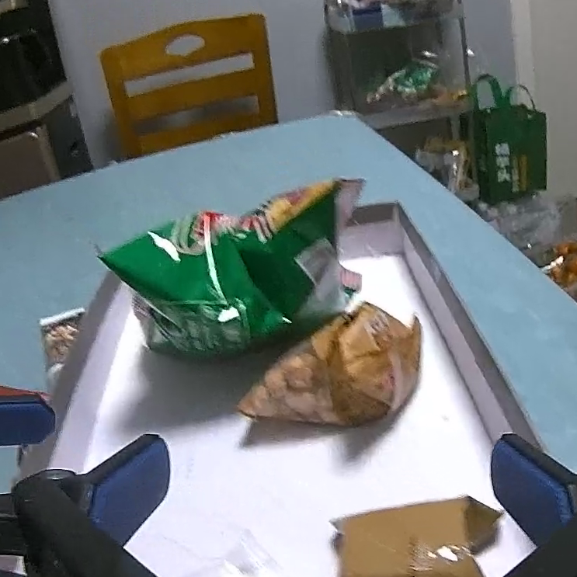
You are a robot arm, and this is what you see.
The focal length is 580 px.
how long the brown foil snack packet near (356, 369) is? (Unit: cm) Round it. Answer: I make the brown foil snack packet near (356, 369) about 7cm.
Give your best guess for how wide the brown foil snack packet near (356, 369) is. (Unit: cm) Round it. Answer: I'd estimate 5cm.
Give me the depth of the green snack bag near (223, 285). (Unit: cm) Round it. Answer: It's about 26cm away.
